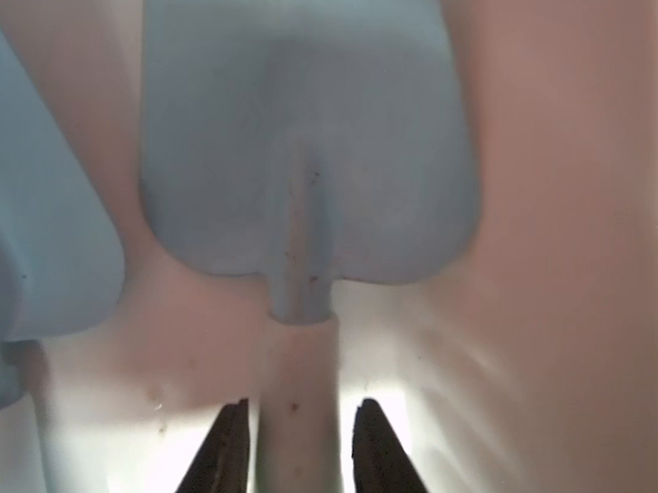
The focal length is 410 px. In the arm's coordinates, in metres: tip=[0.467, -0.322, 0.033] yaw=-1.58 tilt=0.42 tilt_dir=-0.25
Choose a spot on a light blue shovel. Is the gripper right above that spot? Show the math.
Light blue shovel: at (308, 81)
Spot straight below the gripper: (298, 414)
Error right in the image: about 0.002 m
Error up in the image: about 0.073 m
Image right, in the arm's axes = (cos(yaw), sin(yaw)) = (cos(-1.58), sin(-1.58)) = (-0.009, -1.000)
Image up, in the arm's axes = (-sin(yaw), cos(yaw)) = (1.000, -0.009)
Move = error right * image right + error up * image up = 0.002 * (-0.009, -1.000) + 0.073 * (1.000, -0.009) = (0.073, -0.003) m
Goal = tip + move = (0.467, -0.322) + (0.073, -0.003) = (0.540, -0.325) m
Length of the move = sqrt(0.073^2 + (-0.003)^2) = 0.073 m
Lined up (within 0.02 m)? 0.073 >= 0.02, so no
